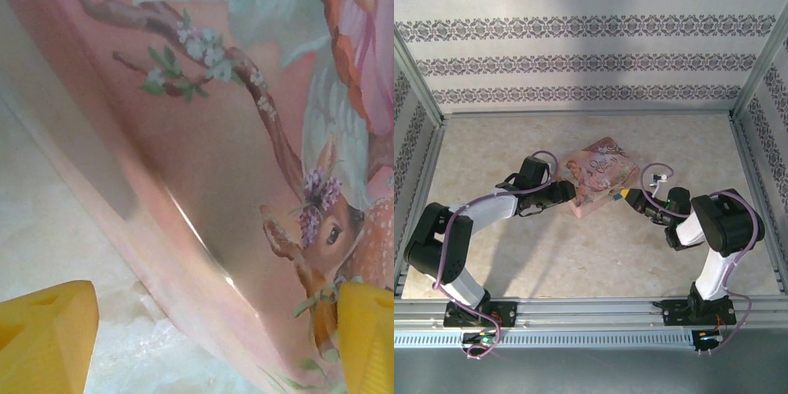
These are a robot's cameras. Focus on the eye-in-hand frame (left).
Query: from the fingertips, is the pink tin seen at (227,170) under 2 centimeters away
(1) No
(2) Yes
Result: (1) No
